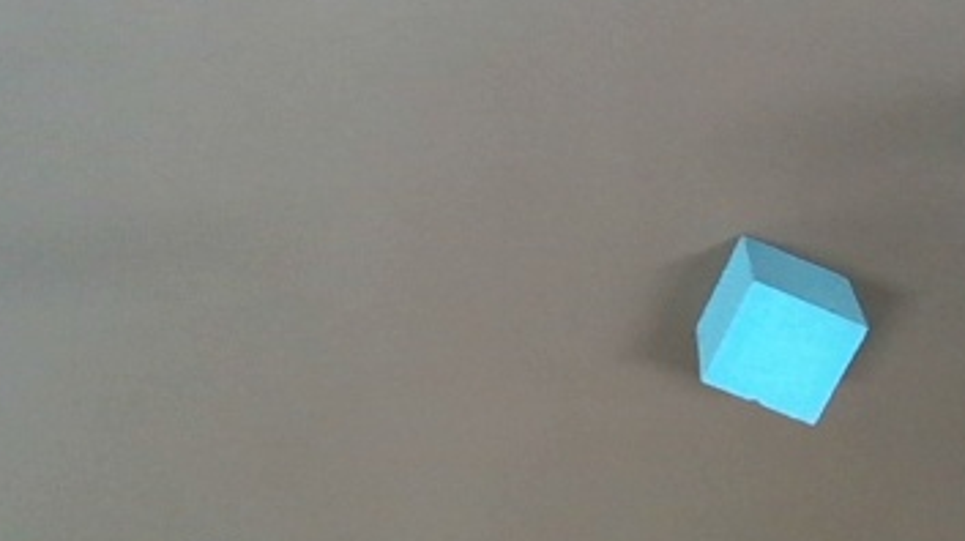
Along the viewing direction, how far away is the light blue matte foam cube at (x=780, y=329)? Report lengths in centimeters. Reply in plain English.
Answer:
In camera coordinates, the light blue matte foam cube at (x=780, y=329) has a depth of 50.2 cm.
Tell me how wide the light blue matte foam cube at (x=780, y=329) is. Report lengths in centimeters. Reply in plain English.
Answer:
The span of the light blue matte foam cube at (x=780, y=329) from edge to edge is 7.3 cm.
